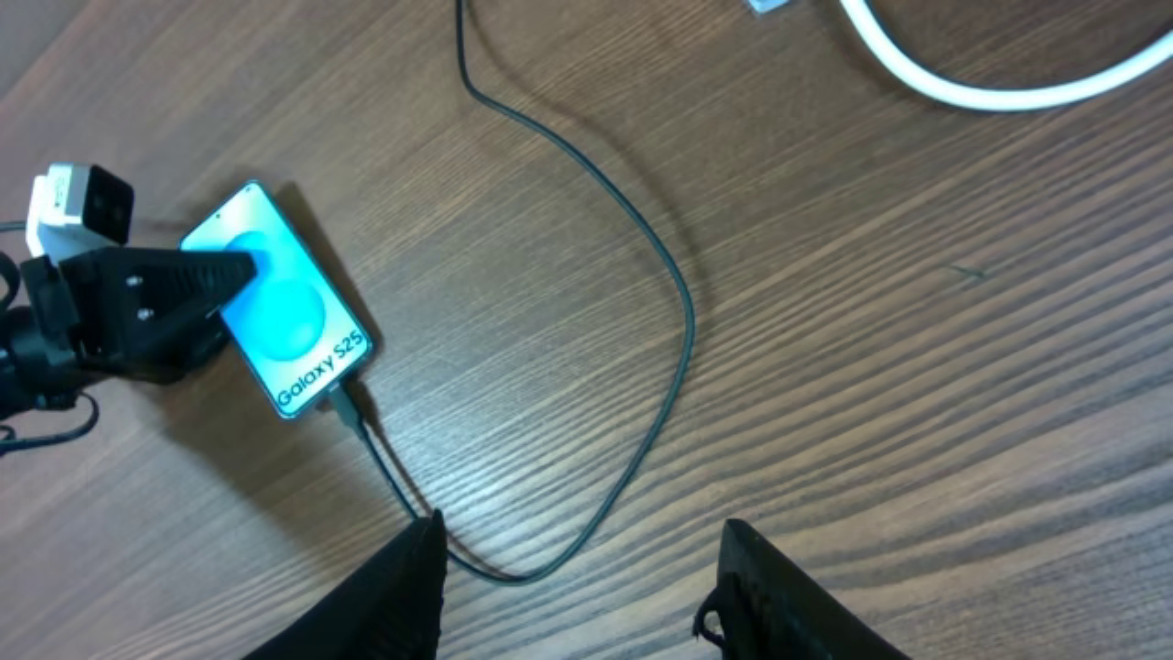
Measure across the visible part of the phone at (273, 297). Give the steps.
Physical size: about 6.8 cm
Edge pixels: (230, 330), (317, 266)
Size in pixels = sqrt((317 - 230)^2 + (330 - 266)^2) = 108 px
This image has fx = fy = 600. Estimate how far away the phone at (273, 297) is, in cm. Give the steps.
Distance = focal length * physical size / size in pixels = 600 * 6.8 / 108 = 37.8 cm
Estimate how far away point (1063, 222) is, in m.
0.23
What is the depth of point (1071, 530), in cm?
21.9
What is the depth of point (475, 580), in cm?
30.9
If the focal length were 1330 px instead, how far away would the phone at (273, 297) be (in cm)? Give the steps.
Distance = focal length * physical size / size in pixels = 1330 * 6.8 / 108 = 83.7 cm
